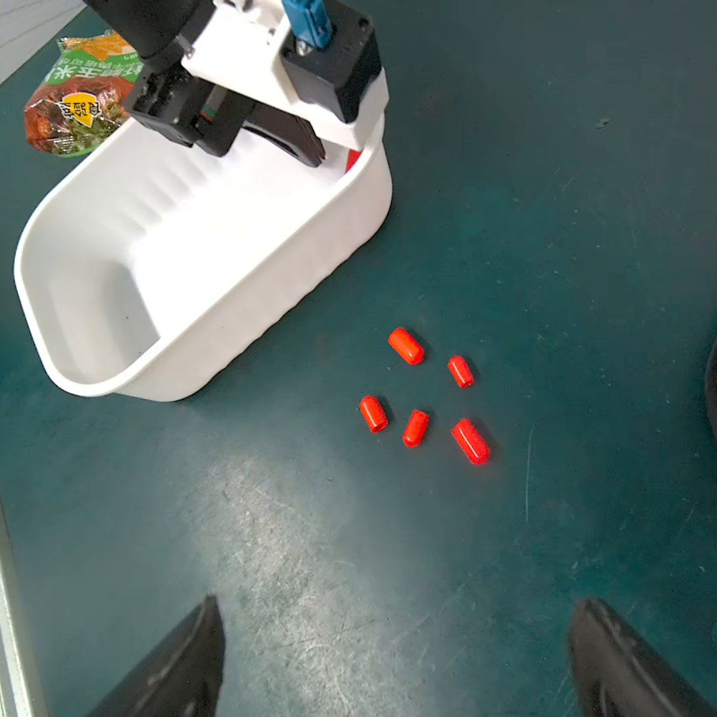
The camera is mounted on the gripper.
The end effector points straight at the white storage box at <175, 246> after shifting 17.5 cm left and 2.1 cm up.
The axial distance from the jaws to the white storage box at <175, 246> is 30.2 cm.
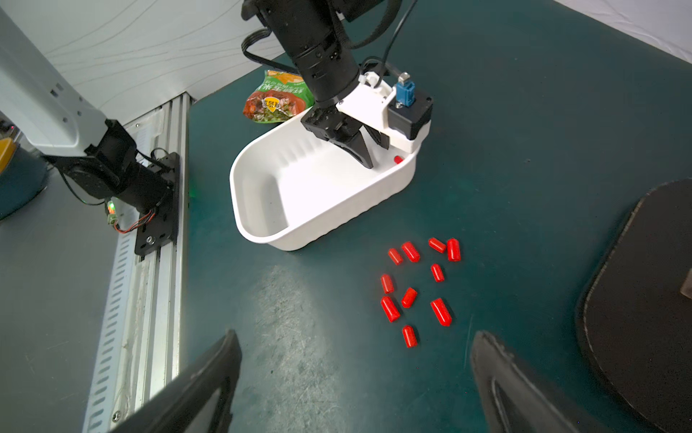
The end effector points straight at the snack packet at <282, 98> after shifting 12.7 cm left and 6.3 cm up.
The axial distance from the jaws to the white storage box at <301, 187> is 30.3 cm.
